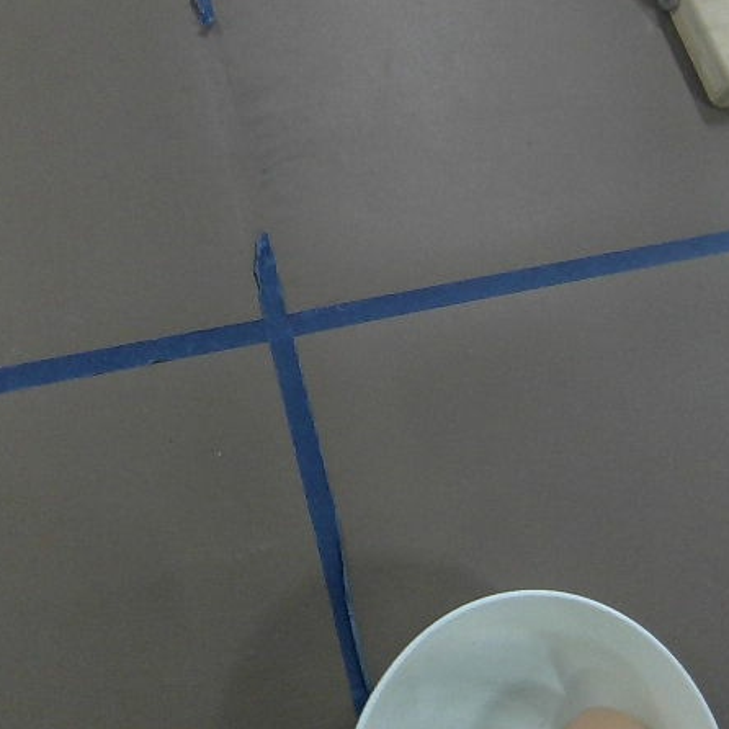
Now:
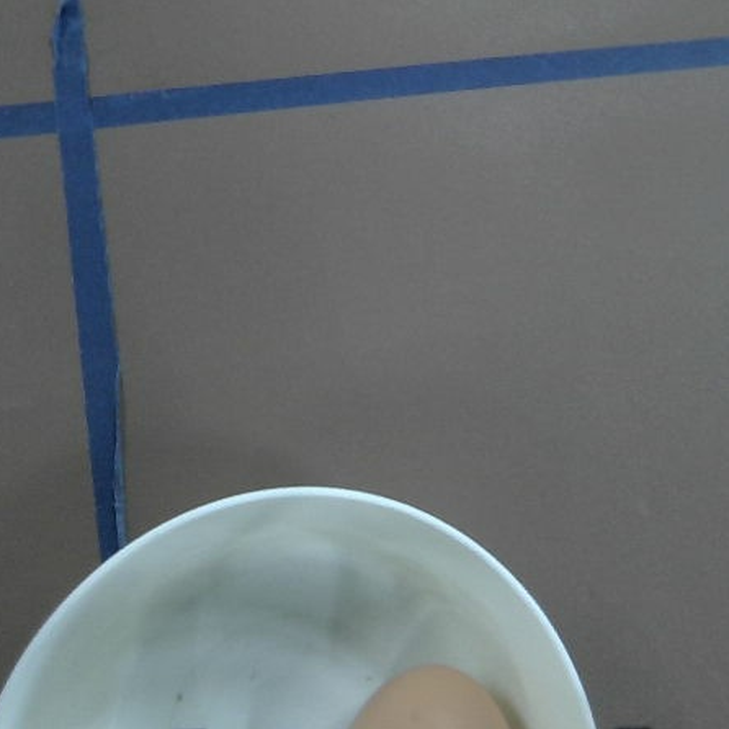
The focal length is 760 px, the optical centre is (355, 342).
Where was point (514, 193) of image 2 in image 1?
[587, 359]
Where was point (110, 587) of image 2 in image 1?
[399, 669]
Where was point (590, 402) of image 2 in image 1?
[661, 507]
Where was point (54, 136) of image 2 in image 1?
[267, 344]
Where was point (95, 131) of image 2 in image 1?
[294, 338]
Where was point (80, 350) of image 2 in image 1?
[307, 501]
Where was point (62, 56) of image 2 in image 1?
[264, 285]
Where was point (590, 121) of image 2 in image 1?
[631, 302]
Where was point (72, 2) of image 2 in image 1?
[266, 246]
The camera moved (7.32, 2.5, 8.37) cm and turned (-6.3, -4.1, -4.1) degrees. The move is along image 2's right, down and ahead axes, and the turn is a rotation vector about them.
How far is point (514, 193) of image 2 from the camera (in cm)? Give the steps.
Match in image 1: (587, 359)
Lens distortion: small
Corrected for the turn = (587, 359) rotated by (6.3, 4.1, 4.1) degrees = (650, 294)
Parallax in x = 650 - 514 = 136 px
Pixels from centre = 650 - 355 = 295 px
Depth = (focal length * move right - pixels from centre * move ahead) / parallax = (760 * 7.32 - 295 * 8.37) / 136 = (5563.2 - 2469.15) / 136 = 3094.05 / 136 = 22.8 cm
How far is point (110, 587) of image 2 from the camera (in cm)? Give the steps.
Match in image 1: (399, 669)
Lens distortion: small
Corrected for the turn = (399, 669) rotated by (6.3, 4.1, 4.1) degrees = (431, 580)
Parallax in x = 431 - 110 = 321 px
Pixels from centre = 431 - 355 = 76 px
Depth = (focal length * move right - pixels from centre * move ahead) / parallax = (760 * 7.32 - 76 * 8.37) / 321 = (5563.2 - 636.12) / 321 = 4927.08 / 321 = 15.3 cm
